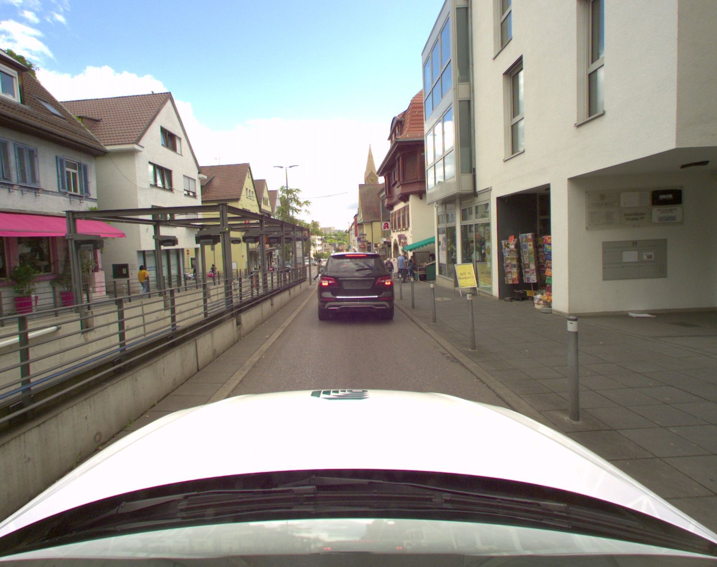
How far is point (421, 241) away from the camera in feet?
70.1

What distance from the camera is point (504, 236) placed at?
1084 centimetres

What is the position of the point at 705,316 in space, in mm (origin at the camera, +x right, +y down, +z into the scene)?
(6705, 611, 7350)

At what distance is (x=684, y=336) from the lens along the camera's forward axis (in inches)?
229

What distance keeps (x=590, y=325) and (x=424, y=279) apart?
1522cm

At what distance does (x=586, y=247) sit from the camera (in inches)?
303

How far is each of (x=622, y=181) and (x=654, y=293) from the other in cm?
245

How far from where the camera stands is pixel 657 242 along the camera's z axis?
25.4 feet

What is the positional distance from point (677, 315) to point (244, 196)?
4079 centimetres

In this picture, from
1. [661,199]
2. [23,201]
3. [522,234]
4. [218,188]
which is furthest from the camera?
[218,188]

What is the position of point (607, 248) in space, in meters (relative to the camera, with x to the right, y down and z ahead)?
(5.20, -0.75, 7.70)

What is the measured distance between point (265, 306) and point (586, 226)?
7477 mm

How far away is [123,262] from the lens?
63.6ft

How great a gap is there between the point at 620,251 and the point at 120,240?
2263 centimetres

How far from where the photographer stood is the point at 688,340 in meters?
5.53

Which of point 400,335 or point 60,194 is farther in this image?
point 60,194

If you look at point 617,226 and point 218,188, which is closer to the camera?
point 617,226

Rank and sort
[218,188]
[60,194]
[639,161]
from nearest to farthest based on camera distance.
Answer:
[639,161], [60,194], [218,188]

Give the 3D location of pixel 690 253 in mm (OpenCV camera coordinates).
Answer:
(6927, -644, 7812)

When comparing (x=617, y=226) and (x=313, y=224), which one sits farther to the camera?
(x=313, y=224)

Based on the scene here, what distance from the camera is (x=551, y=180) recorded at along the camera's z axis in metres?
8.02

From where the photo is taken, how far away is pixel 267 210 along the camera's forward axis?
53750 millimetres

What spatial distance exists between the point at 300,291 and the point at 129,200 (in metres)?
12.4
